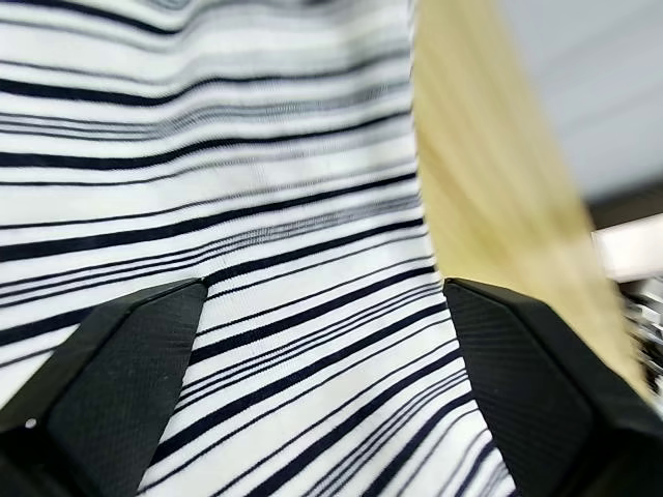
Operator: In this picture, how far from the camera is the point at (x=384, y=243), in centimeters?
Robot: About 16.3 centimeters.
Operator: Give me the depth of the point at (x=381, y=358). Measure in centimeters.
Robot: About 13.9 centimeters.
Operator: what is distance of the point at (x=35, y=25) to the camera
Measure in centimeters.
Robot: About 8.5 centimeters.
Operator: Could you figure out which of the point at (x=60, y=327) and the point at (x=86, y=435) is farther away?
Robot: The point at (x=60, y=327).
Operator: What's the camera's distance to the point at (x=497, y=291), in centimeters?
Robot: About 7.8 centimeters.
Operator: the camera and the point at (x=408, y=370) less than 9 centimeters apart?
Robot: Nope.
